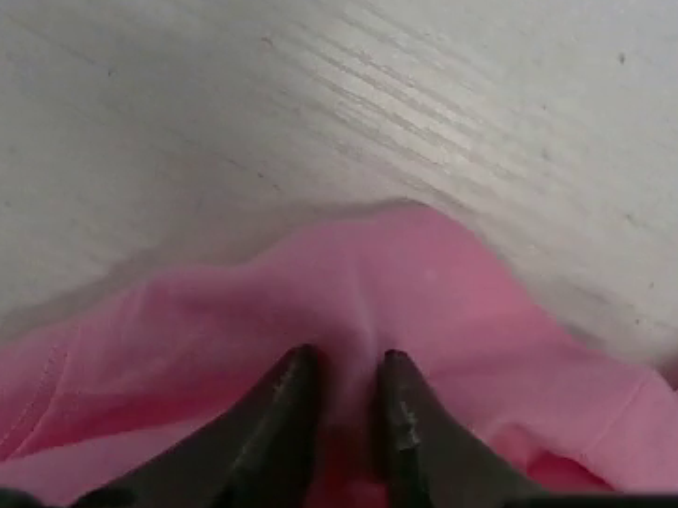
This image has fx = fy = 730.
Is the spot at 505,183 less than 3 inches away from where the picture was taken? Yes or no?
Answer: no
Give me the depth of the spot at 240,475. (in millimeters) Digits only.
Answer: 82
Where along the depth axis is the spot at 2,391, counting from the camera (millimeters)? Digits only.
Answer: 144
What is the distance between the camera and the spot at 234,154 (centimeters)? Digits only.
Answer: 15.5
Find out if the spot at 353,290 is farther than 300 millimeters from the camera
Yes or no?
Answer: no
